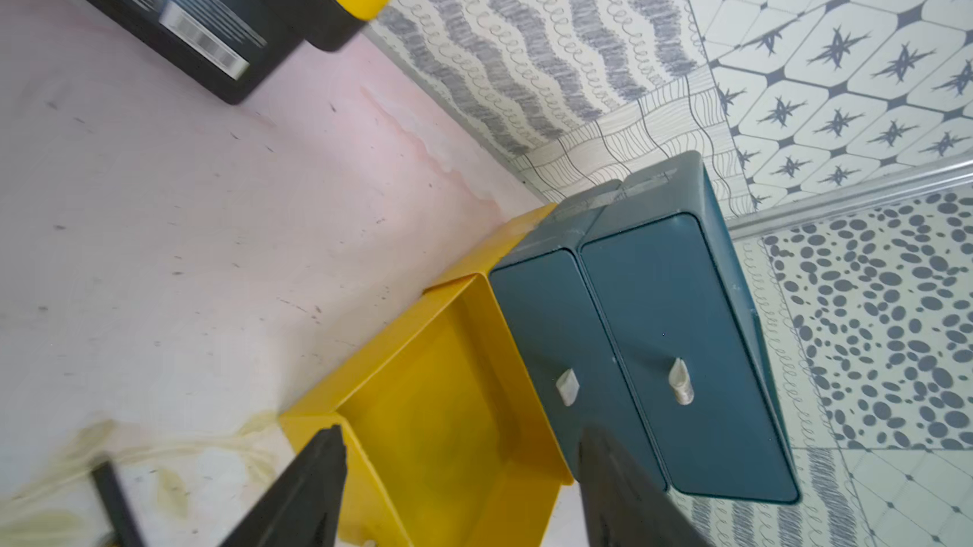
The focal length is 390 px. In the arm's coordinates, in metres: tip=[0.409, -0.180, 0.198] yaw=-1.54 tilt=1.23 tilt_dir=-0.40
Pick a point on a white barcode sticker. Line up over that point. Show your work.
White barcode sticker: at (177, 19)
Going straight down, the gripper lands at: (192, 471)
Offset right in the picture ≈ -0.090 m
Offset up in the picture ≈ 0.194 m
Picture right, in the arm's axes = (cos(yaw), sin(yaw)) = (cos(-1.54), sin(-1.54)) = (0.031, -1.000)
Picture up, in the arm's axes = (-sin(yaw), cos(yaw)) = (1.000, 0.031)
Move = offset right × picture right + offset up × picture up = -0.090 × (0.031, -1.000) + 0.194 × (1.000, 0.031) = (0.191, 0.096) m
Goal = tip + move = (0.409, -0.180) + (0.191, 0.096) = (0.600, -0.084) m
Distance to move = √(0.191² + 0.096²) = 0.214 m
Lined up to begin with (within 0.02 m)? 0.214 ≥ 0.02, so no
